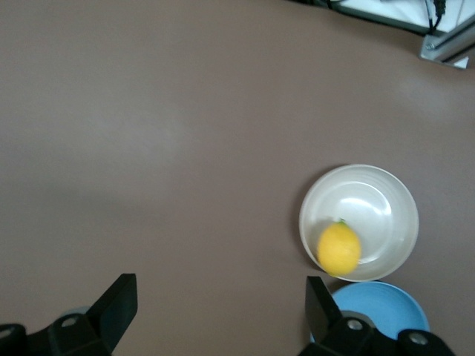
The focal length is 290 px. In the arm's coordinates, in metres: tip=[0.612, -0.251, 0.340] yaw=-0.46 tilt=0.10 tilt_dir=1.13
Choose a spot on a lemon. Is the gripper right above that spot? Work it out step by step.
Lemon: pixel (338, 248)
Going straight down, the gripper lands at: (234, 219)
Offset right in the picture ≈ 0.162 m
Offset up in the picture ≈ -0.041 m
Picture right, in the arm's axes = (cos(yaw), sin(yaw)) = (cos(-0.46), sin(-0.46)) = (0.896, -0.444)
Picture up, in the arm's axes = (-sin(yaw), cos(yaw)) = (0.444, 0.896)
Move = offset right × picture right + offset up × picture up = 0.162 × (0.896, -0.444) + (-0.041) × (0.444, 0.896) = (0.127, -0.109) m
Target = tip + move = (0.612, -0.251) + (0.127, -0.109) = (0.739, -0.360) m
Distance to move = √(0.127² + (-0.109)²) = 0.167 m
Lined up (within 0.02 m)? 0.167 ≥ 0.02, so no
